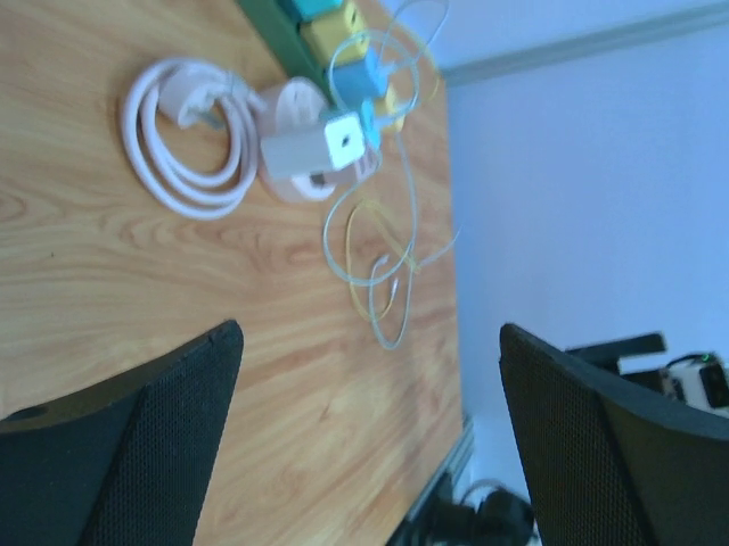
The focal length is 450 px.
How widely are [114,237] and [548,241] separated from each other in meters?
0.799

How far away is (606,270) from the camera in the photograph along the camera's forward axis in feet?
2.750

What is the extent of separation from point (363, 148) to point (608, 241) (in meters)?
0.666

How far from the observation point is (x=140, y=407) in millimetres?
86

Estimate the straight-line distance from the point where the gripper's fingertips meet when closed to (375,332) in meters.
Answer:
0.400

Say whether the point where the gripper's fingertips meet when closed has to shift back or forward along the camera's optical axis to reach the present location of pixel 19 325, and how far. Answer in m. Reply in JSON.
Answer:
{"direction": "forward", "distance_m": 0.053}

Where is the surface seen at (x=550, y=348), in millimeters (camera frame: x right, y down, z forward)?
(48, 20, 120)

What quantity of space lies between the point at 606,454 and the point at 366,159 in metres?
0.321

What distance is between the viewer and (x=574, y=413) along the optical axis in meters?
0.094

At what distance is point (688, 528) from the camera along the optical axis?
63 millimetres

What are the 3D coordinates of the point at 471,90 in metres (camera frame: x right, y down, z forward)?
(0.203, -0.381, 0.907)

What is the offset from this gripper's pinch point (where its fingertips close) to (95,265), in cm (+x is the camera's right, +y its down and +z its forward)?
(-14.7, -2.6, 8.6)

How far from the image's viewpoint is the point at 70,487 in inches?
2.59

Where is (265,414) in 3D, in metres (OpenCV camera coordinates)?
(-0.085, 0.111, 0.356)

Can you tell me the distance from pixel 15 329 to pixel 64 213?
61 mm

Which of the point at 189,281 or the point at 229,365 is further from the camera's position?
the point at 189,281

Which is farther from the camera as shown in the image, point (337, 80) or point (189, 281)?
point (337, 80)

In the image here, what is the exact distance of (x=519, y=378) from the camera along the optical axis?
127mm

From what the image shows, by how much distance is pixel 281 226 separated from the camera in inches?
15.13

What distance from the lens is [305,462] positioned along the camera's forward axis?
0.403m

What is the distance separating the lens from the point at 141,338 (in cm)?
25.9

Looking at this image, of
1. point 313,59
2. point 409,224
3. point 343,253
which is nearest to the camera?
point 313,59

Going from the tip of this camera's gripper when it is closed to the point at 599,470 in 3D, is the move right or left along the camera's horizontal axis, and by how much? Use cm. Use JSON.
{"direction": "right", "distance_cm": 4.4}

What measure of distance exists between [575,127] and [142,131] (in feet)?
2.624

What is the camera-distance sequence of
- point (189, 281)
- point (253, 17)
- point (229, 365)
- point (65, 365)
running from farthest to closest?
point (253, 17), point (189, 281), point (65, 365), point (229, 365)

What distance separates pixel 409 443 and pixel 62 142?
0.553 meters

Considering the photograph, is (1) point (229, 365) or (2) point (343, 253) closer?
(1) point (229, 365)
